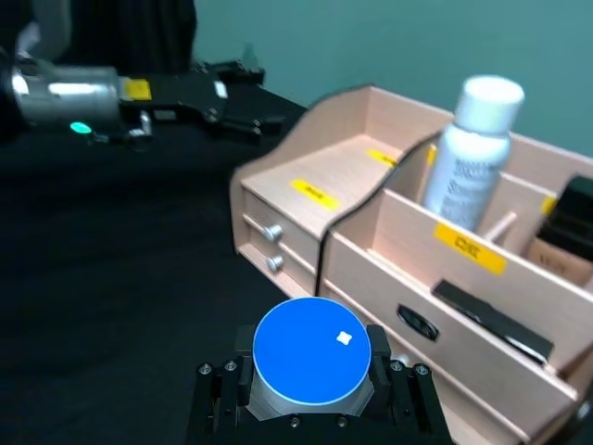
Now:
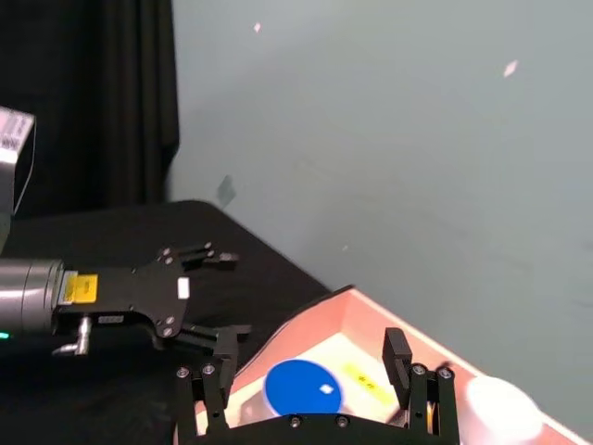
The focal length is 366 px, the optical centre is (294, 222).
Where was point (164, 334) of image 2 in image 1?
[210, 119]
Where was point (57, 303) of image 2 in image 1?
[120, 98]
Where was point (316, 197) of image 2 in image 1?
[337, 40]
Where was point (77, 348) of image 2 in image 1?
[143, 132]
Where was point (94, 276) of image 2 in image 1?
[146, 81]
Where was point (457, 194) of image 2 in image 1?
out of view
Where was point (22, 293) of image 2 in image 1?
[93, 90]
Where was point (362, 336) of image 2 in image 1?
[384, 130]
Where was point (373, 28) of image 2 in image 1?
out of view
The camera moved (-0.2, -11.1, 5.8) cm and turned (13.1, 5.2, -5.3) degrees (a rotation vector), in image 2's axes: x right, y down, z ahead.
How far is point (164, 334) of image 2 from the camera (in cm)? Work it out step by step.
In image 1: (210, 119)
Lens distortion: small
Without the rotation = (210, 119) rotated by (-13.1, -5.2, 5.3) degrees = (184, 195)
Shift in y = 195 - 334 = -139 px
Pixels from centre = 195 - 222 = -27 px
Depth = (focal length * move down - pixels from centre * move ahead) / shift = (366 * (-11.1) - (-27) * 5.8) / (-139) = (-4062.6 - (-156.6)) / (-139) = -3906 / (-139) = 28.1 cm
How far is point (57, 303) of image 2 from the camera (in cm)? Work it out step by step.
In image 1: (120, 98)
Lens distortion: small
Without the rotation = (120, 98) rotated by (-13.1, -5.2, 5.3) degrees = (97, 166)
Shift in y = 166 - 303 = -137 px
Pixels from centre = 166 - 222 = -56 px
Depth = (focal length * move down - pixels from centre * move ahead) / shift = (366 * (-11.1) - (-56) * 5.8) / (-137) = (-4062.6 - (-324.8)) / (-137) = -3737.8 / (-137) = 27.3 cm
